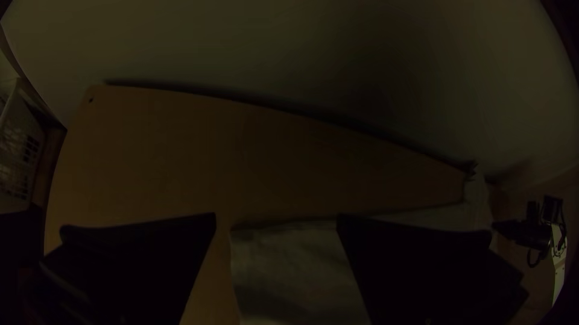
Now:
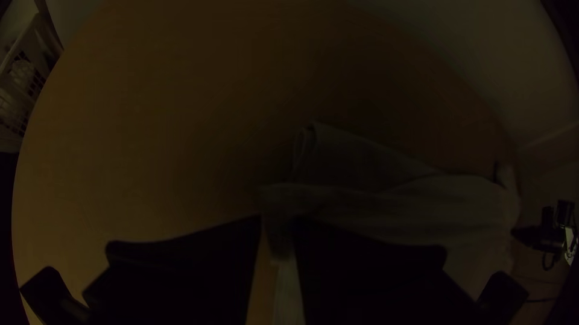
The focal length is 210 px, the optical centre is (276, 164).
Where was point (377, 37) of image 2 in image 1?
[357, 177]
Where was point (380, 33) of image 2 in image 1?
[364, 165]
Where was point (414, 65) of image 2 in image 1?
[395, 199]
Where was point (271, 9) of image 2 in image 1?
[235, 176]
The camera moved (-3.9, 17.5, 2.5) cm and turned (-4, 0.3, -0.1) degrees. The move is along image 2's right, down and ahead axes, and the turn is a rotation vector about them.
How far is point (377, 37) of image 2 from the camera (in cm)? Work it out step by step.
Same point in image 1: (357, 177)
Lens distortion: too large to triangulate
Depth ≈ 22.3 cm
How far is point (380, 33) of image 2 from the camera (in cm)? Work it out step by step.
Same point in image 1: (364, 165)
Lens distortion: too large to triangulate
Depth ≈ 23.0 cm
